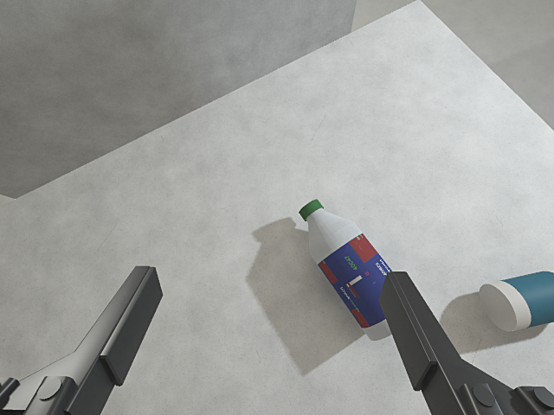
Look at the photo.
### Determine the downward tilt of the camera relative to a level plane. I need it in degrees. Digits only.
72

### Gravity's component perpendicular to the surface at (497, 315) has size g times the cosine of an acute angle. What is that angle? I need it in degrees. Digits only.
90

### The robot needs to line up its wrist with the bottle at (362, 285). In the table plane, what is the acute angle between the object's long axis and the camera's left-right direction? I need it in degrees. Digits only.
57

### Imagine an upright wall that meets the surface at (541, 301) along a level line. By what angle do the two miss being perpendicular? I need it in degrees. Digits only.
2

